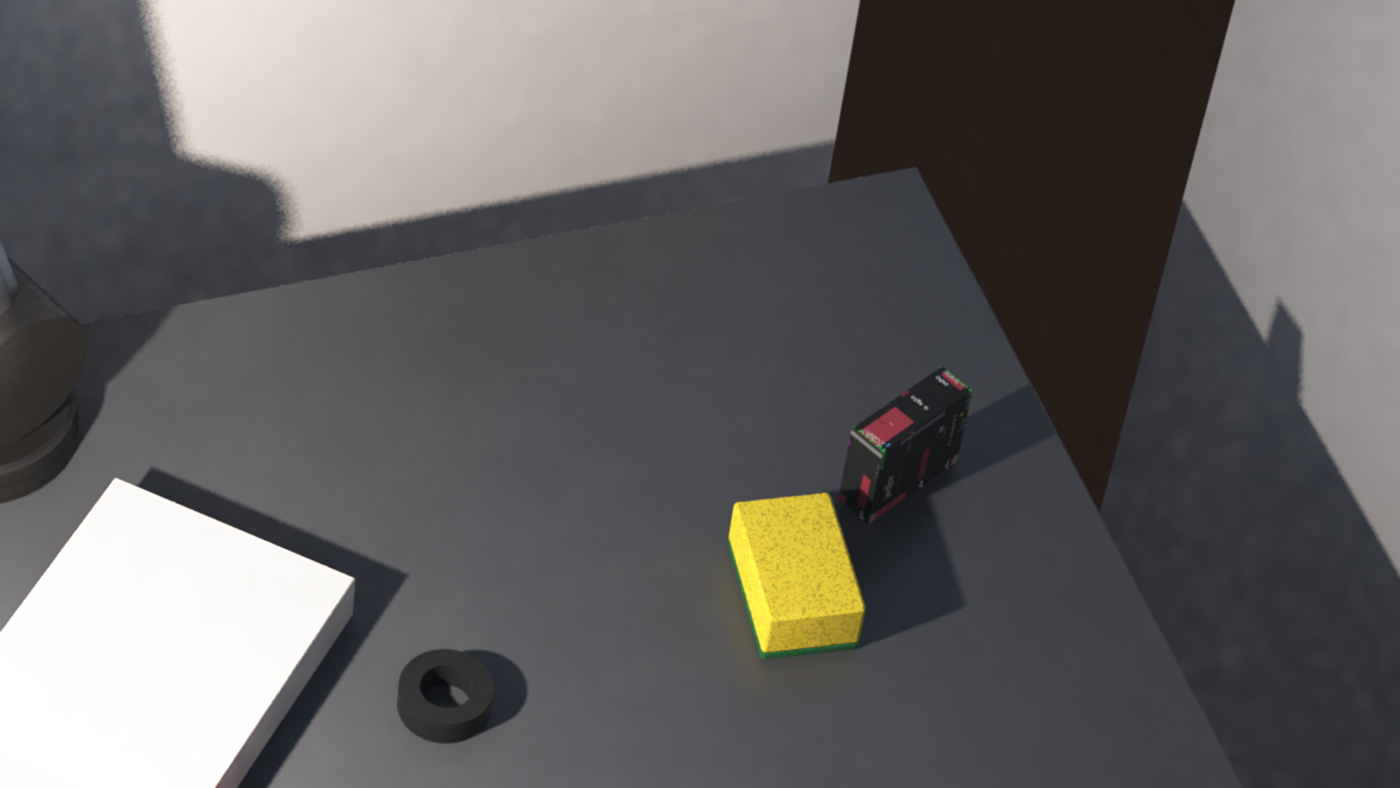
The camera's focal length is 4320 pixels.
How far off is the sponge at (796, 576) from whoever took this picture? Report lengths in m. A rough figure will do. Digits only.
2.6
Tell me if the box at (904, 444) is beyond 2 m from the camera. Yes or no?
yes
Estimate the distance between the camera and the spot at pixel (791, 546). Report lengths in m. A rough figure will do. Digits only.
2.7
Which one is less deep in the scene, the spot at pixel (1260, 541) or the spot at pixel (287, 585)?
spot at pixel (287, 585)
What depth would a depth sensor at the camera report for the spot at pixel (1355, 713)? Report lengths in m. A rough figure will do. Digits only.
3.0
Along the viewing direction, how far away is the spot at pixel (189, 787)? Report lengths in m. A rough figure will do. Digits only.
2.5
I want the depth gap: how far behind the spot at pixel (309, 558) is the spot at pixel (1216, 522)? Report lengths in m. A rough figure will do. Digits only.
0.5
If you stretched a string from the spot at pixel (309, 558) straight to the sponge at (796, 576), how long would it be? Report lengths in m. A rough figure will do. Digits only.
0.3
